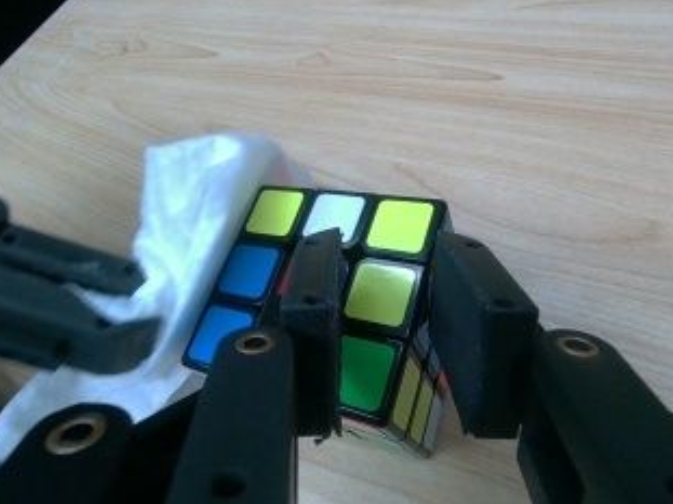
<question>the cube at 381,293 further from lens than the spot at pixel 20,117</question>
<answer>nope</answer>
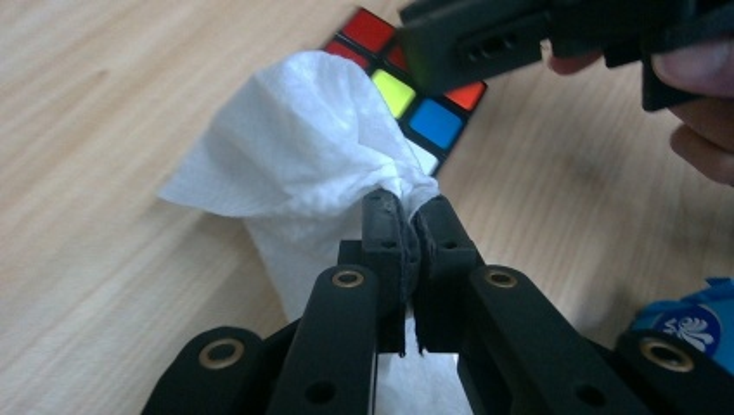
<question>the spot at pixel 449,114 further from lens than the crumpled white wipe at 295,163</question>
<answer>yep</answer>
